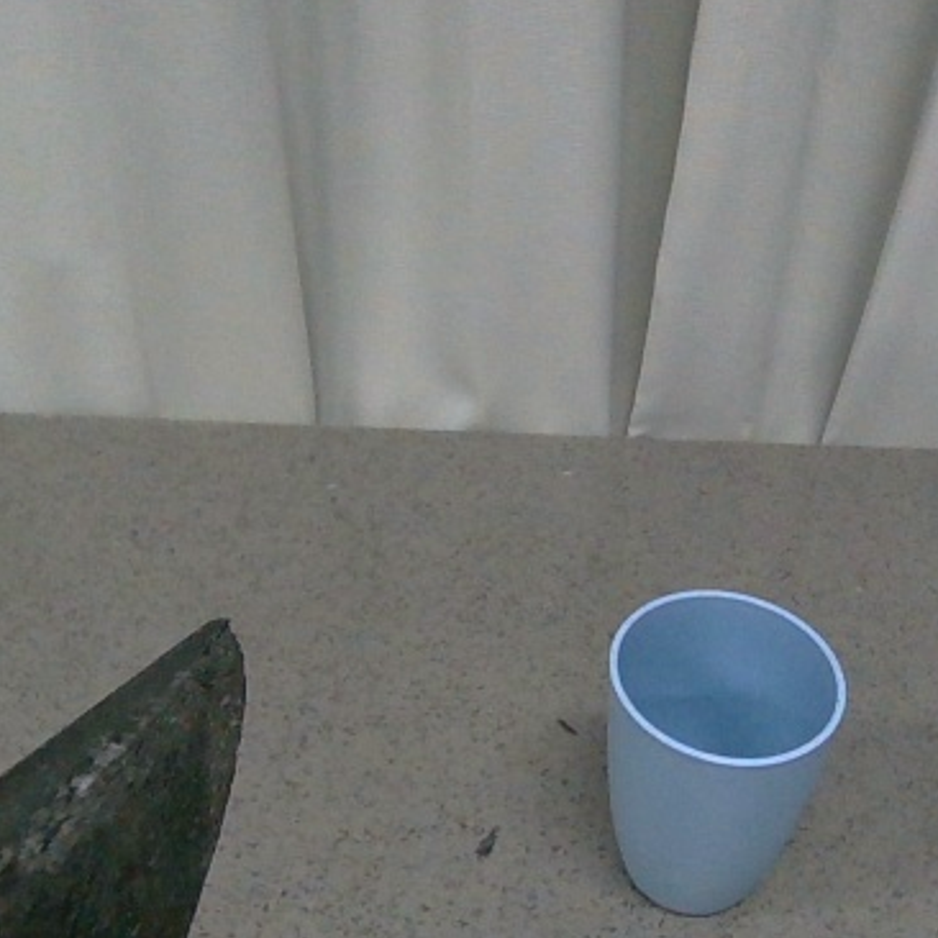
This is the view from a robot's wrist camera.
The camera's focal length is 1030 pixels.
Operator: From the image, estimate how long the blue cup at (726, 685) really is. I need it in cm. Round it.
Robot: Approx. 11 centimetres
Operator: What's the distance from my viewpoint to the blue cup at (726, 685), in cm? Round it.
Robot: Approx. 40 centimetres
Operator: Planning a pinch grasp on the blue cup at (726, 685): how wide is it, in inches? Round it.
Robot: Approx. 3 inches
